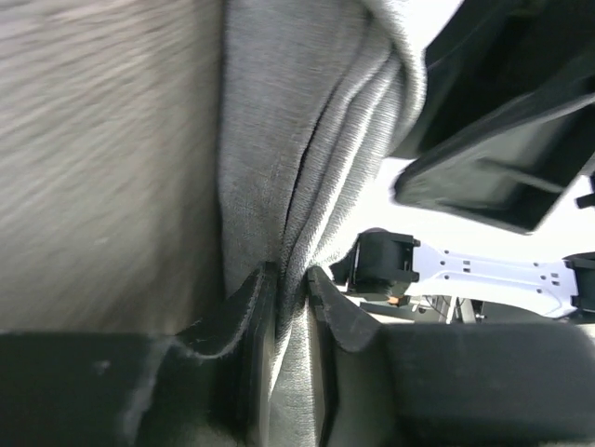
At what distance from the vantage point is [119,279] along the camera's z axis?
99 mm

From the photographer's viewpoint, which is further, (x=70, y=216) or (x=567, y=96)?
(x=567, y=96)

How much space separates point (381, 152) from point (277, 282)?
6.3 cm

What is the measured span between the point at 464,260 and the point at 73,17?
0.469m

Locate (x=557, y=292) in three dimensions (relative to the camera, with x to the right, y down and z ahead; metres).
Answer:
(0.307, 0.080, 0.428)

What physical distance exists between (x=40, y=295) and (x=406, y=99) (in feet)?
0.406

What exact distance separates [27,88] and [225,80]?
97 mm

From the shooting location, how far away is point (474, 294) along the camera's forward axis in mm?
454

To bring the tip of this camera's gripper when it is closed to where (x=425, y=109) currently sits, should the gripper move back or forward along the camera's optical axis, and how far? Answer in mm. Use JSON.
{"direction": "forward", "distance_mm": 35}

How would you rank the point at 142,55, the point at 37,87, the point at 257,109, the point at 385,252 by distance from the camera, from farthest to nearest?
the point at 385,252 → the point at 257,109 → the point at 142,55 → the point at 37,87

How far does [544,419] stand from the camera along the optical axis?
29 mm

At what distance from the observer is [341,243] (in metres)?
0.145

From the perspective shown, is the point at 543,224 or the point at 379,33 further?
the point at 543,224

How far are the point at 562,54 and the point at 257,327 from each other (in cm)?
17.7

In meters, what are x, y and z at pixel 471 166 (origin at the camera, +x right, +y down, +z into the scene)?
(0.067, -0.023, 0.141)

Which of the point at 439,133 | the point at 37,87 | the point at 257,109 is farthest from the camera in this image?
the point at 439,133

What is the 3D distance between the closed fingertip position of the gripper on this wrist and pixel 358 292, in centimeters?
33.8

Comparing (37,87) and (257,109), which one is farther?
(257,109)

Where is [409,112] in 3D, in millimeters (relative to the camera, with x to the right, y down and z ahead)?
(41, -42, 135)

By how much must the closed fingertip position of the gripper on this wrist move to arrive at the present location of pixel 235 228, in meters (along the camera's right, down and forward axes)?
(-0.024, -0.017, 0.012)

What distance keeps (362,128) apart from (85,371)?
114 mm

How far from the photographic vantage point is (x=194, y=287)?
0.509 ft

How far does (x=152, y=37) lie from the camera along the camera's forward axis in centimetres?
9.9

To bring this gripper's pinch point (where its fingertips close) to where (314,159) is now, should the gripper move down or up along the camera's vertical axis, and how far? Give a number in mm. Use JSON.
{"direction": "up", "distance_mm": 42}

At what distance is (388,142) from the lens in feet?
0.447

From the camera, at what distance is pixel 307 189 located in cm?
13.3

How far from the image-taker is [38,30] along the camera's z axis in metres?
0.064
